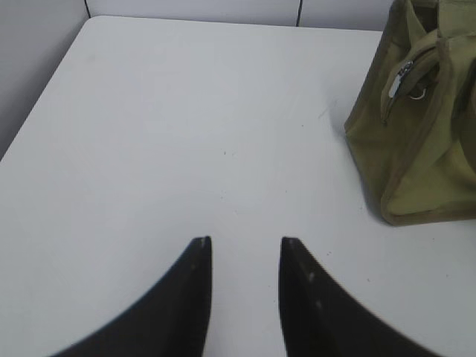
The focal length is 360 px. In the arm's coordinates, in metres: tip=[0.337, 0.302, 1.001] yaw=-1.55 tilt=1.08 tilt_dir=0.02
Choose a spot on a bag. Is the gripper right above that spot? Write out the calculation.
Bag: pixel (424, 142)
Going straight down, the gripper lands: below the image
Error right in the image ≈ 0.171 m
Error up in the image ≈ 0.189 m
Image right, in the arm's axes = (cos(yaw), sin(yaw)) = (cos(-1.55), sin(-1.55)) = (0.021, -1.000)
Image up, in the arm's axes = (-sin(yaw), cos(yaw)) = (1.000, 0.021)
Move = error right * image right + error up * image up = 0.171 * (0.021, -1.000) + 0.189 * (1.000, 0.021) = (0.193, -0.167) m
Target = tip + move = (0.337, 0.302) + (0.193, -0.167) = (0.530, 0.135) m
Distance to move = sqrt(0.193^2 + (-0.167)^2) = 0.255 m
Lined up (within 0.02 m)? 0.255 >= 0.02, so no
